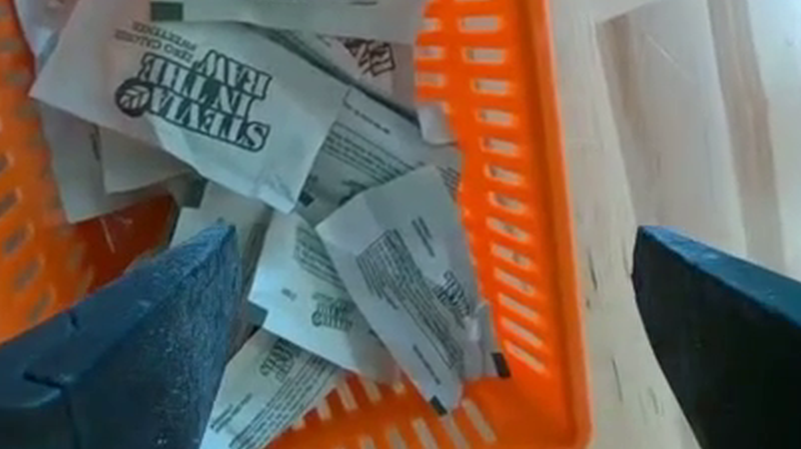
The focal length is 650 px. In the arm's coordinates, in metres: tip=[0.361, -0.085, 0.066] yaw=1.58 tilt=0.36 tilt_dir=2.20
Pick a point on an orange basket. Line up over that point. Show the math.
Orange basket: pixel (534, 138)
Going straight down, the gripper lands at: (365, 186)
Error right in the picture ≈ 0.031 m
Error up in the picture ≈ 0.014 m
Picture right, in the arm's axes = (cos(yaw), sin(yaw)) = (cos(1.58), sin(1.58)) = (-0.009, 1.000)
Picture up, in the arm's axes = (-sin(yaw), cos(yaw)) = (-1.000, -0.009)
Move = error right · picture right + error up · picture up = 0.031 · (-0.009, 1.000) + 0.014 · (-1.000, -0.009) = (-0.014, 0.031) m
Target = tip + move = (0.361, -0.085) + (-0.014, 0.031) = (0.347, -0.054) m
Distance to move = √((-0.014)² + 0.031²) = 0.034 m
Lined up to begin with (within 0.02 m)? 0.034 ≥ 0.02, so no
